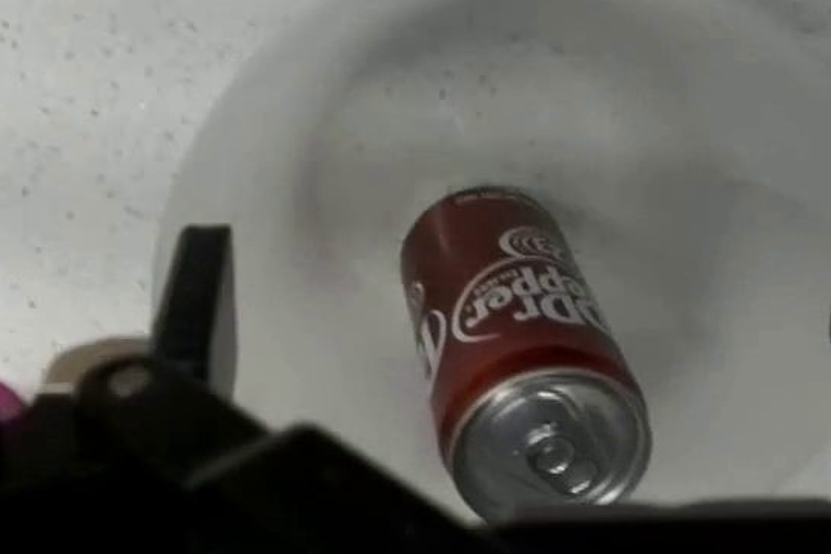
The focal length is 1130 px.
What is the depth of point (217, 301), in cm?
13.6
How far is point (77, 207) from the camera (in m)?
0.378
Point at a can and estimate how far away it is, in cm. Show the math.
Location: (507, 287)
Edge pixels: (426, 369), (610, 330)
Apparent size = √((610 − 426)² + (369 − 330)²) = 188 px
True size ≈ 5.0 cm
Depth = focal length × true size ÷ apparent size = 1130 × 5.0 ÷ 188 = 30.1 cm
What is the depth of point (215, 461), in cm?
9.9
